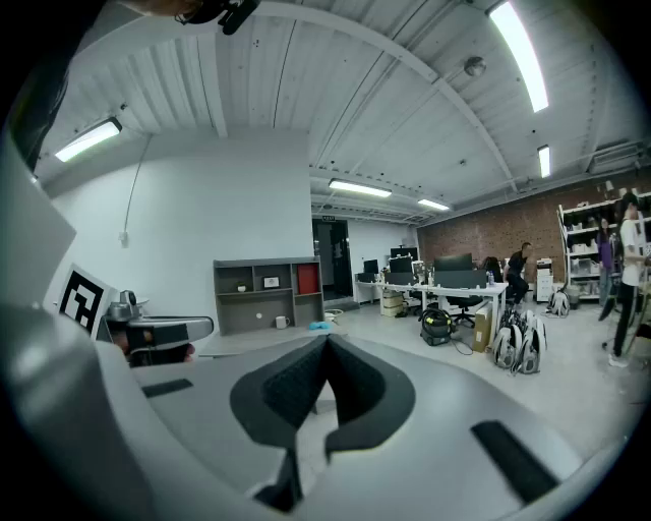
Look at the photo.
Input: Quick one: depth of point x=360, y=269? Tell me briefly.
Output: Depth: 15.7 feet.
Input: As seen in the photo, which lies farther from the camera: point x=293, y=165 or the desk at pixel x=260, y=332? Tell me briefly. If it isn't there, say "missing".
Output: Farther: point x=293, y=165
Input: I want to know how far point x=391, y=314 is from the camera. Answer in a sentence.
Output: The depth is 10.7 feet.
